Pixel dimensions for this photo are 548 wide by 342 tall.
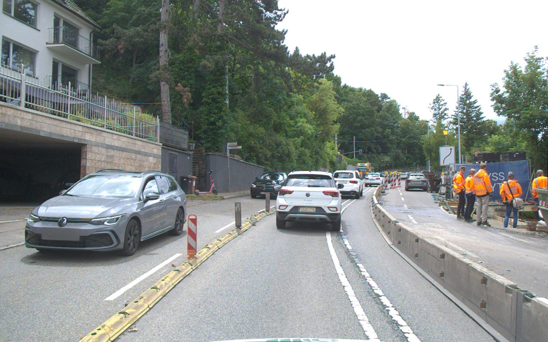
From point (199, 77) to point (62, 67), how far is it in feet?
35.3

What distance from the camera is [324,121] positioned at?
65847 millimetres

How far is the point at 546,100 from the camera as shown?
25.0 m

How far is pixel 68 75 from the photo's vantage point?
3768 centimetres

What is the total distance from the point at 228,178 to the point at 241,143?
654cm

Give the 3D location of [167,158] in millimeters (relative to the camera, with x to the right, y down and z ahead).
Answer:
(-5513, -441, 22853)

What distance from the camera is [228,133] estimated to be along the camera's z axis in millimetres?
28208

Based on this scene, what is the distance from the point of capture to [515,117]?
26981 mm

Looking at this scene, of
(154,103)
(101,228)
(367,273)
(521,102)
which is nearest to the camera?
(367,273)

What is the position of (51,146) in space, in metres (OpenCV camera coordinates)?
(-8.59, -0.80, 17.46)

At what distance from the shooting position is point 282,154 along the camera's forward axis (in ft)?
136

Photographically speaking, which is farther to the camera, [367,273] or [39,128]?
[39,128]

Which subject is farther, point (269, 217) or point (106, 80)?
point (106, 80)

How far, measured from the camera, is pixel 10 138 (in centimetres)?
1517

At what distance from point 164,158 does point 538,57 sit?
69.8 feet

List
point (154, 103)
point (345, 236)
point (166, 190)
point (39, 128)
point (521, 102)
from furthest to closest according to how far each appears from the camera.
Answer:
point (154, 103), point (521, 102), point (39, 128), point (345, 236), point (166, 190)

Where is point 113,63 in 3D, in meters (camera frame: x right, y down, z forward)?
(-14.75, -8.93, 41.28)

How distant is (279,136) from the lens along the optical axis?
137ft

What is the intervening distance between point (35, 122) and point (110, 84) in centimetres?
2669

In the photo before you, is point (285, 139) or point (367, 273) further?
point (285, 139)

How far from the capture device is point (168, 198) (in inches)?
399

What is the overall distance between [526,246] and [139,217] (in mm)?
8527

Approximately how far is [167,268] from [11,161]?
65.0 ft
